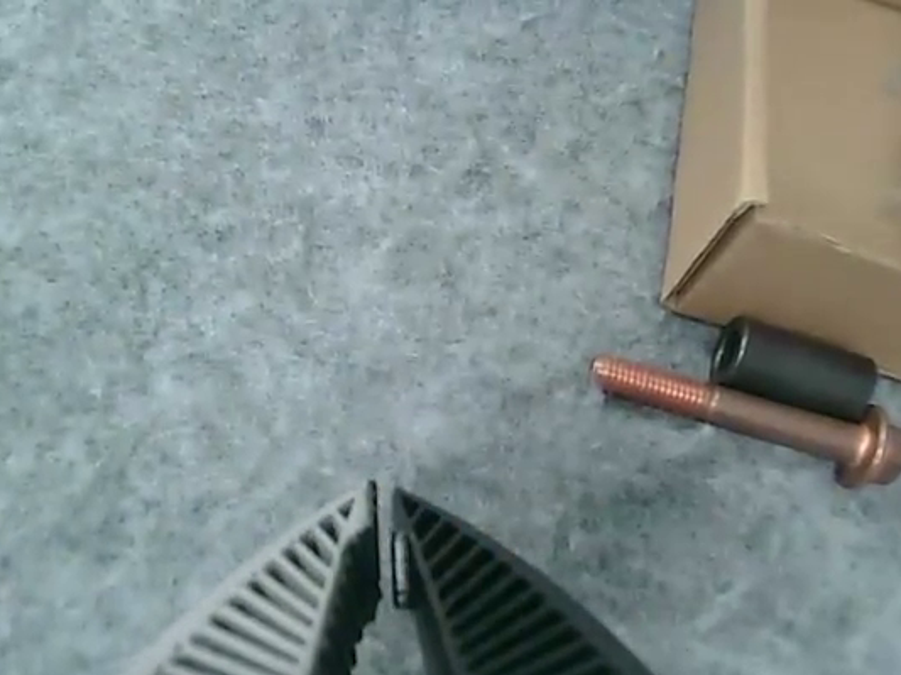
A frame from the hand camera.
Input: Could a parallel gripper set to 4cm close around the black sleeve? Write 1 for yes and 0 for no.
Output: 1
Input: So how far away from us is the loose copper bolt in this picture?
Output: The depth is 19.0cm.
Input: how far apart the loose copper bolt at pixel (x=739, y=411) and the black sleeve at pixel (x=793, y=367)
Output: About 1.7cm apart.
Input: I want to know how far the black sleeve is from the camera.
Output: Somewhere near 18.9cm.
